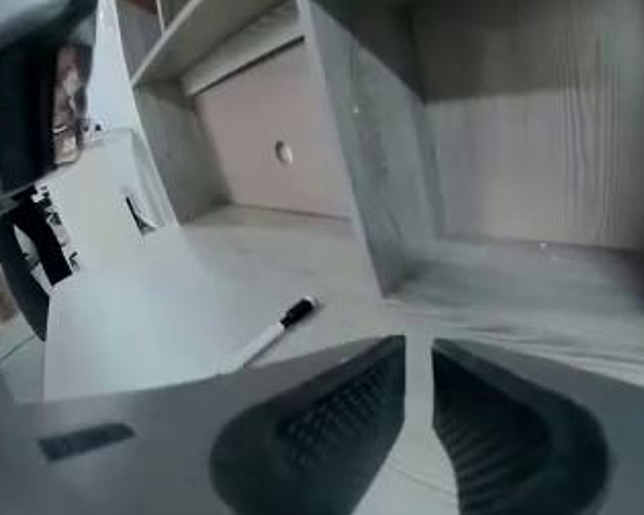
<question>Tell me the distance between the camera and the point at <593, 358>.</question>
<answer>About 14.8 cm from the camera.</answer>
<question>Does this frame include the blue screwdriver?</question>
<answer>No.</answer>
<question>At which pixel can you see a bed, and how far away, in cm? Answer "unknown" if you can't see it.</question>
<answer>unknown</answer>
